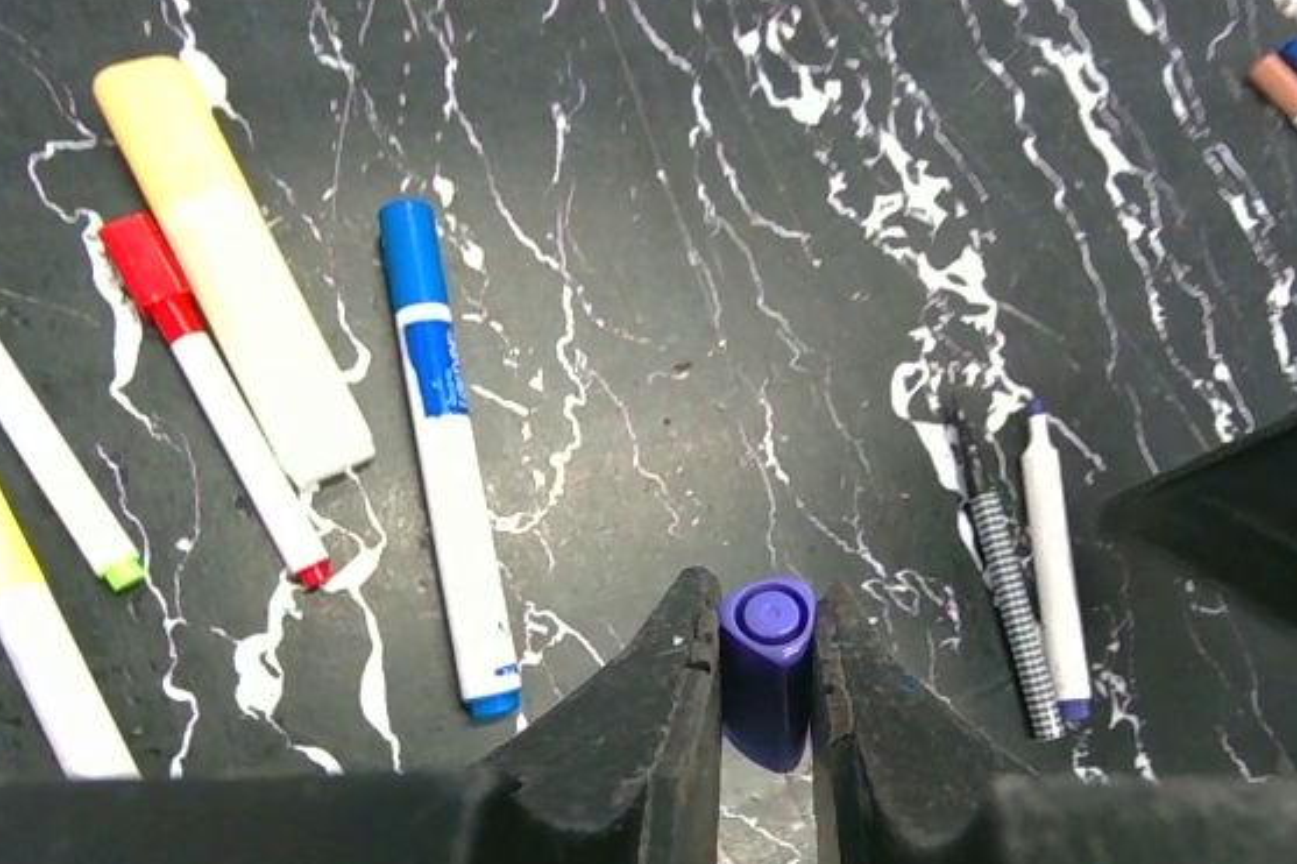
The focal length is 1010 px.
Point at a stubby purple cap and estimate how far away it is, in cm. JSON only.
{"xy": [769, 632], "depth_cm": 12.1}
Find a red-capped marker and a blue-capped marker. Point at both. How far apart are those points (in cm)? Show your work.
Red-capped marker: pixel (213, 390), depth ≈ 25.4 cm
Blue-capped marker: pixel (443, 459), depth ≈ 26.9 cm
Difference in the image plane ≈ 5.6 cm
Depth difference = 26.9 − 25.4 = 1.5 cm
Straight-line distance = √(difference in the image plane² + depth difference²) = √(5.6² + 1.5²) = 5.8 cm
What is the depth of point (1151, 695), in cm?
36.1
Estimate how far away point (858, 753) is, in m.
0.082
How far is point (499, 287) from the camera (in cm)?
29.9
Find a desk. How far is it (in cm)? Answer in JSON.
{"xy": [746, 217], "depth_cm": 33.8}
